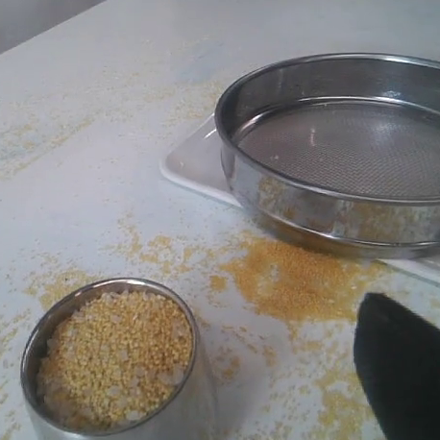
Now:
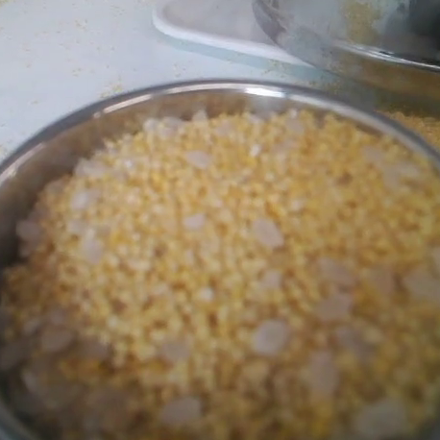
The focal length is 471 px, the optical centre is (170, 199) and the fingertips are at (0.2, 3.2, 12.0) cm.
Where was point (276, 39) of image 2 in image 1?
[231, 191]
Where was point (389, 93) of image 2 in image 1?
[295, 236]
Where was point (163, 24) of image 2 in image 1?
[165, 170]
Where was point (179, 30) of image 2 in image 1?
[174, 176]
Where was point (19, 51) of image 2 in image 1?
[71, 182]
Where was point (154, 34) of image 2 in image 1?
[159, 174]
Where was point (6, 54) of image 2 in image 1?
[63, 184]
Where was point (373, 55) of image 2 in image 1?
[274, 216]
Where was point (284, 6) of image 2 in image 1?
[232, 176]
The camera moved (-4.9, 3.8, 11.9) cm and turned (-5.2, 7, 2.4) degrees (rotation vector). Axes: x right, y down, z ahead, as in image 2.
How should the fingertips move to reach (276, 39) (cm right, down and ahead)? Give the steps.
Same point in image 1: (231, 191)
Lens distortion: small
Without the rotation = (231, 191) rotated by (5.2, -7, -2.4) degrees = (172, 147)
Shift in y = 147 - 39 = 108 px
Pixels from centre = 147 - 199 = -52 px
Depth = (focal length · move down - pixels from centre · move ahead) / shift = (471 · 3.8 - (-52) · 11.9) / 108 = (1789.8 - (-618.8)) / 108 = 2408.6 / 108 = 22.3 cm
Right of the camera = (x - centre x) · depth / focal length = (276 - 170) · 22.3 / 471 = 5.0 cm
Down from the camera = (y - centre y) · depth / focal length = (39 - 199) · 22.3 / 471 = -7.6 cm
Offset = (right, down, depth) - fingertips = (5.0, -7.6, 22.3) - (0.2, 3.2, 12.0) = (4.8, -10.8, 10.3) cm
Between the fingers? no
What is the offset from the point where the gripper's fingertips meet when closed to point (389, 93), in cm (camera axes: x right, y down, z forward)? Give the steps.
Same point in image 1: (295, 236)
Lens distortion: small
Without the rotation = (295, 236) rotated by (5.2, -7, -2.4) degrees = (235, 189)
Shift in x = 235 - 389 = -154 px
Pixels from centre = 235 - 170 = 65 px
Depth = (focal length · move right - pixels from centre · move ahead) / shift = (471 · (-4.9) - 65 · 11.9) / (-154) = (-2307.9 - 773.5) / (-154) = -3081.4 / (-154) = 20.0 cm
Right of the camera = (x - centre x) · depth / focal length = (389 - 170) · 20.0 / 471 = 9.3 cm
Down from the camera = (y - centre y) · depth / focal length = (93 - 199) · 20.0 / 471 = -4.5 cm
Offset = (right, down, depth) - fingertips = (9.3, -4.5, 20.0) - (0.2, 3.2, 12.0) = (9.1, -7.7, 8.0) cm
Between the fingers? no
